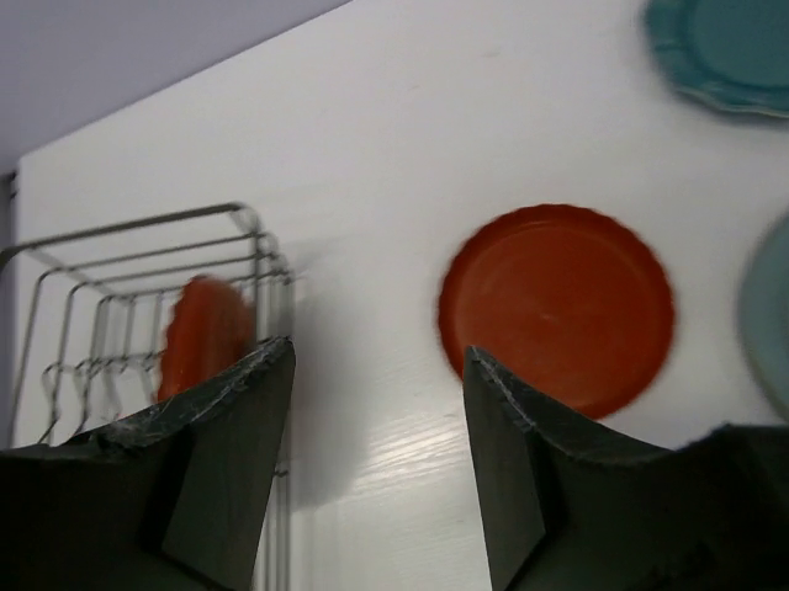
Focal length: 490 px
sensor-to-racked plate located at (204,333) distance: 281 mm.
remaining fingertip advance to the grey plate located at (771,314): 121 mm.
the loose red plate located at (556,308) forward offset from fingertips along the gripper's pointing direction: 155 mm.
fingertip-to-loose red plate located at (556,308) lateral offset: Right: 132 mm.
fingertip plane to the scalloped plate located at (727,49): 334 mm.
required lateral move for the grey plate located at (771,314): Right.
